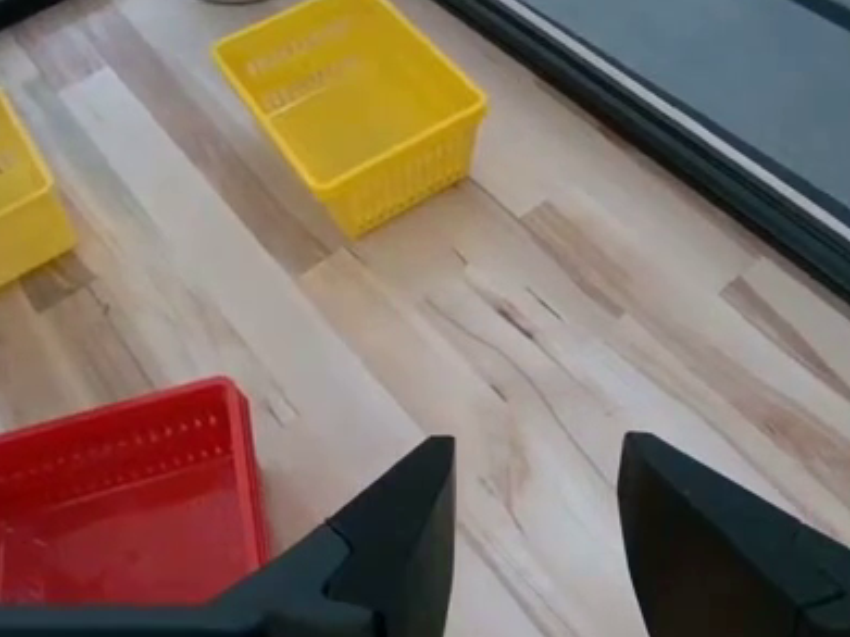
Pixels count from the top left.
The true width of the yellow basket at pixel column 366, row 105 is 0.122 m.
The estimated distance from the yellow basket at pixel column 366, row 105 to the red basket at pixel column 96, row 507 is 0.304 m.
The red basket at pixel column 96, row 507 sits 0.349 m from the camera.
